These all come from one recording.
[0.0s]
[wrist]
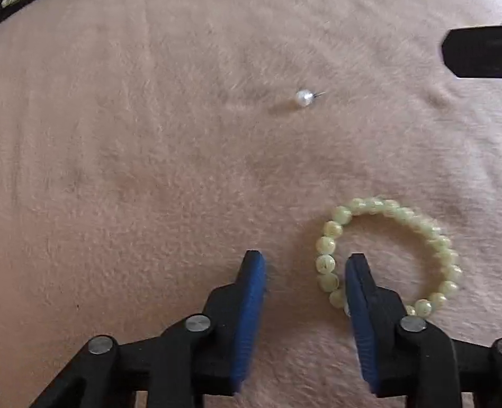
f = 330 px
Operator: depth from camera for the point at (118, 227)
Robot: Roughly 5 in.
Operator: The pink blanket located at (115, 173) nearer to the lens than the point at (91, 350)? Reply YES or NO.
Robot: NO.
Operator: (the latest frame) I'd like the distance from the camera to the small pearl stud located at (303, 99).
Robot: Roughly 6 in.
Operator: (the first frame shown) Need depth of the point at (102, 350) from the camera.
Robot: Roughly 3 in.
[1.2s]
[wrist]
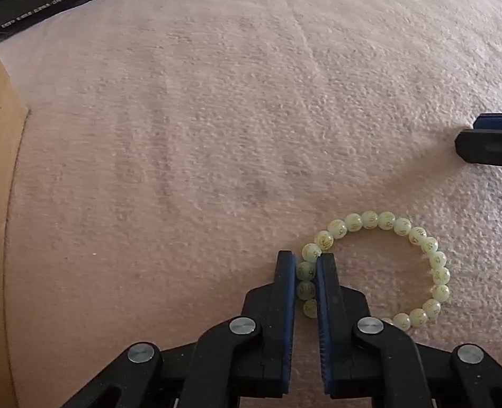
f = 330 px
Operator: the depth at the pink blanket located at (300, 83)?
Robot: Roughly 7 in.
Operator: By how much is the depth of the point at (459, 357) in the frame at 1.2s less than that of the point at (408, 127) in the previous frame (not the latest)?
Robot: 4 in.
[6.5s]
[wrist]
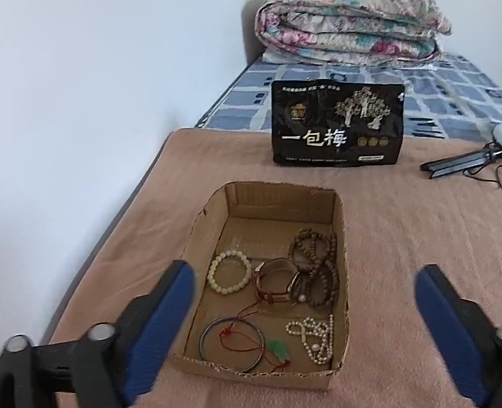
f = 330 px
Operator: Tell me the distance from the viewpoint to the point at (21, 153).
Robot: Roughly 13 in.
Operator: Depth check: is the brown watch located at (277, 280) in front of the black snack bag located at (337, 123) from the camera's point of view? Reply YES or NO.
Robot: YES.
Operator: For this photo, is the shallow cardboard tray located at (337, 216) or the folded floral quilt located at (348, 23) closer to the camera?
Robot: The shallow cardboard tray.
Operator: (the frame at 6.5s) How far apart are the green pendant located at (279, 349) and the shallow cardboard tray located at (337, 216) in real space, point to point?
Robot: Roughly 7 in.
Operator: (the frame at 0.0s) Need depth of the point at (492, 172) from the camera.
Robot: Roughly 6 in.
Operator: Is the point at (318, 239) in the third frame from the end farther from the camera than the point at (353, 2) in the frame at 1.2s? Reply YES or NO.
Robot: NO.
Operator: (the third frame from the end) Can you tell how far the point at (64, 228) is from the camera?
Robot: Roughly 5 in.
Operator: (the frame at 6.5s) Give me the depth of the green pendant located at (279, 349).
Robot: Roughly 12 in.
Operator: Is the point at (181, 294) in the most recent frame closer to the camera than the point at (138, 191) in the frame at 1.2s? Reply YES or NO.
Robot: YES.
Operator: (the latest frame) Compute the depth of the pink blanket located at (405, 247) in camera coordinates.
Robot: Roughly 16 in.
